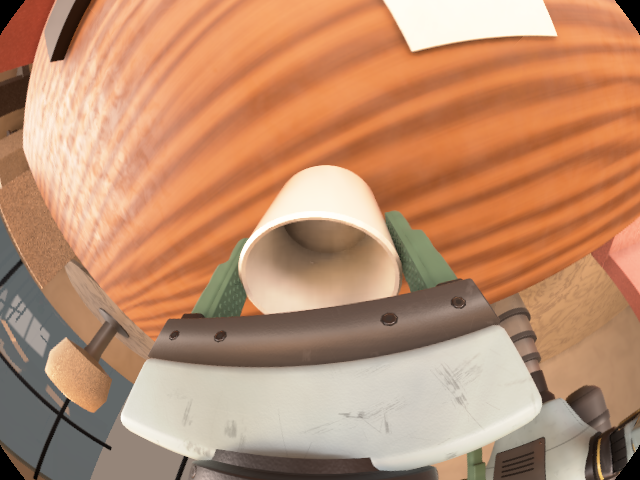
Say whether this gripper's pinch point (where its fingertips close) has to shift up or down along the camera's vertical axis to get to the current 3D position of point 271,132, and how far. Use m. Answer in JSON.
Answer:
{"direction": "up", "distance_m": 0.109}

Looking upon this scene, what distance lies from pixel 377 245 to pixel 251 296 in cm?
9.5

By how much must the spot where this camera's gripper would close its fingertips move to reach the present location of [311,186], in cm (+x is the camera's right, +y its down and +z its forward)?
(-0.4, -2.8, -2.6)

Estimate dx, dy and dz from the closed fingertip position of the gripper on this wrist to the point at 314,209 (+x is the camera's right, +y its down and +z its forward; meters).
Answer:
(-0.002, -0.012, -0.054)

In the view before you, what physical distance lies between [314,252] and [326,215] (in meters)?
0.12

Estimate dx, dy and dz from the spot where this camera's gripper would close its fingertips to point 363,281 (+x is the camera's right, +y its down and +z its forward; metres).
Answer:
(0.032, 0.032, 0.010)

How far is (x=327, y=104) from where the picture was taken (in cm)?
19.1

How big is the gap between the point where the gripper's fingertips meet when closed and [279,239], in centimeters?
4.6

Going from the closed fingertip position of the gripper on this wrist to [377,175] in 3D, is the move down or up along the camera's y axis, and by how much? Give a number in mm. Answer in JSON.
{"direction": "up", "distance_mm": 64}

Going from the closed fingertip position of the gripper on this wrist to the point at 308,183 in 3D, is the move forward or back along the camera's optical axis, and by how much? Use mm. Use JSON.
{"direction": "back", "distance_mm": 20}

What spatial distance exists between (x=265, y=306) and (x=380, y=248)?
3.40 inches

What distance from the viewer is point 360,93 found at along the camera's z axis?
180 millimetres

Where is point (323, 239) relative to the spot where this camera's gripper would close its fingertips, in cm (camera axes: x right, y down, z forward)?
(0.4, 0.1, 5.2)

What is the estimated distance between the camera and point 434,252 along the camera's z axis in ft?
0.31

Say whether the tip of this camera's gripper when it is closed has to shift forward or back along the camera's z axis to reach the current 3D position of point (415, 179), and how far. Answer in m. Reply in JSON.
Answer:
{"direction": "forward", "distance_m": 0.065}

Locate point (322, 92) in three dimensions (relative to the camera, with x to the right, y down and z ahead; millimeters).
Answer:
(2, -139, 185)

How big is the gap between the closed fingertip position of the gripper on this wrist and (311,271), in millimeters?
47

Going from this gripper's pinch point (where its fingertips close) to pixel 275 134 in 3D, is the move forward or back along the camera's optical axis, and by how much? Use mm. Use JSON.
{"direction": "forward", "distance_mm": 63}

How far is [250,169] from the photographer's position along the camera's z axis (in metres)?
0.24

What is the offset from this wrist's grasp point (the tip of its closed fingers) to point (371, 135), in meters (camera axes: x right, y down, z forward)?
(0.050, -0.099, 0.049)
